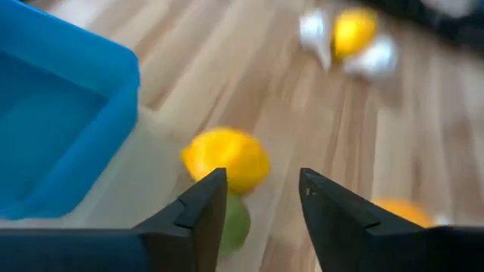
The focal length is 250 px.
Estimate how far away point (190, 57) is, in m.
0.264
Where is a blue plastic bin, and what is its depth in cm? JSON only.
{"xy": [69, 72], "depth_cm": 21.7}
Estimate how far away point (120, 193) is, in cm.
19.0
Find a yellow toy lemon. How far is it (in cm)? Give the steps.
Position in the image: (224, 147)
Endpoints: (187, 146), (268, 171)
Size in pixels = √((268 - 187)² + (171 - 146)²) = 85 px
Actual size ≈ 6.3 cm
Distance = focal length × actual size / size in pixels = 250 × 6.3 / 85 = 18.5 cm
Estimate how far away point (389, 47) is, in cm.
27.9
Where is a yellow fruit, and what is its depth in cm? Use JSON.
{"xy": [357, 22], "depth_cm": 28.8}
